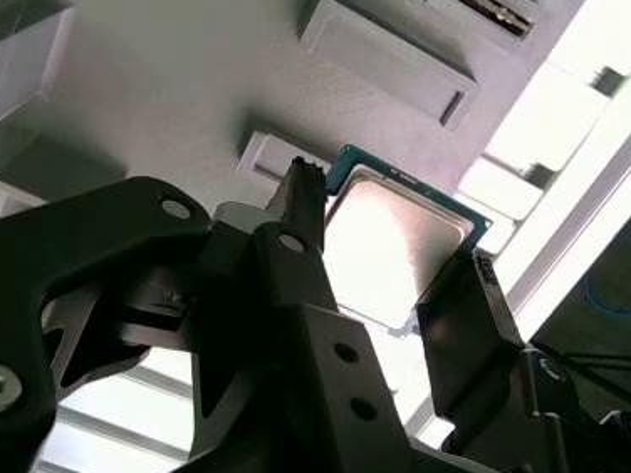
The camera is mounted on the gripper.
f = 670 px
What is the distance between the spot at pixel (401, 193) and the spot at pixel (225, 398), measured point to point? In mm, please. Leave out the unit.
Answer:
67
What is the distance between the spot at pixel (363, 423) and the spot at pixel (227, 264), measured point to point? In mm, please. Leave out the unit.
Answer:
46
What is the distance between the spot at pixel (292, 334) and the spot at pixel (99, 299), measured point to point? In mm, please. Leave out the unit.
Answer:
32
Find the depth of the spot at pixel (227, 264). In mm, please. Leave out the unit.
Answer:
115
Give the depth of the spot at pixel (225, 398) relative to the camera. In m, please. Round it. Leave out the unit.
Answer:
0.10
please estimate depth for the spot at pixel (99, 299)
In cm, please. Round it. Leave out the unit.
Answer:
10
